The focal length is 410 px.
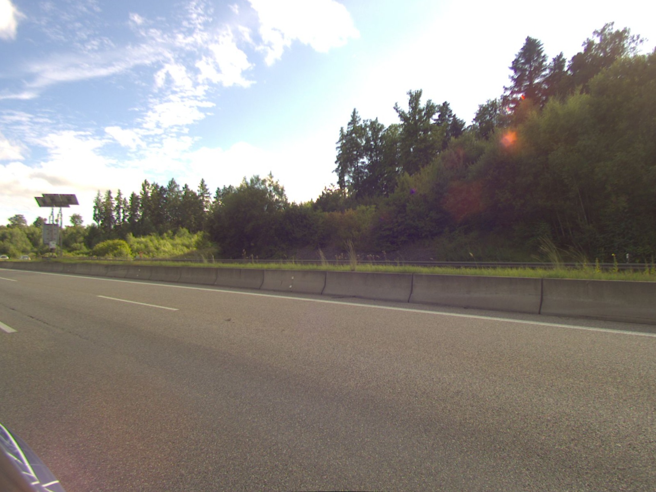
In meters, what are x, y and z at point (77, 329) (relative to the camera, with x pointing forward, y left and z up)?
(8.53, 5.10, -1.65)

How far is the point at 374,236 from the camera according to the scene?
42.3m

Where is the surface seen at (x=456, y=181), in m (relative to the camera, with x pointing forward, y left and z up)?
(38.97, -12.42, 6.05)

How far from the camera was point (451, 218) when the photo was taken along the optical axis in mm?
38800

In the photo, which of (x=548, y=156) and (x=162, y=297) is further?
(x=548, y=156)

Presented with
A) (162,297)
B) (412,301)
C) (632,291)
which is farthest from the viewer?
(162,297)

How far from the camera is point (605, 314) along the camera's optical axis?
323 inches

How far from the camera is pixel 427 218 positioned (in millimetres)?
39898

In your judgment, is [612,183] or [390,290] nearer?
[390,290]

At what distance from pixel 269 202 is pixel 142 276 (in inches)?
1159

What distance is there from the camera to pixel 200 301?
43.1 feet

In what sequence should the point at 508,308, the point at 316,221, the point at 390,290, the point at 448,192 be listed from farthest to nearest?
1. the point at 316,221
2. the point at 448,192
3. the point at 390,290
4. the point at 508,308

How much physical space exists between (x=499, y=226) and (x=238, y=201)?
32.3 meters

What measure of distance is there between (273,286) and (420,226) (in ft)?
83.1

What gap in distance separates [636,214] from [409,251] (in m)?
18.6

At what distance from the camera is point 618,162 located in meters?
24.1

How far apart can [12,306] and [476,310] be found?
1368cm

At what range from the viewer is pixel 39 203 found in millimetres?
42493

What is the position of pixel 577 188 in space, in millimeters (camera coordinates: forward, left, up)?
(26637, -16599, 3702)

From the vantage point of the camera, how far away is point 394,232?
39495 mm

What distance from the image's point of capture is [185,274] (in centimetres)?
2097

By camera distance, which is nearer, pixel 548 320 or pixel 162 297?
pixel 548 320

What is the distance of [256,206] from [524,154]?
107ft
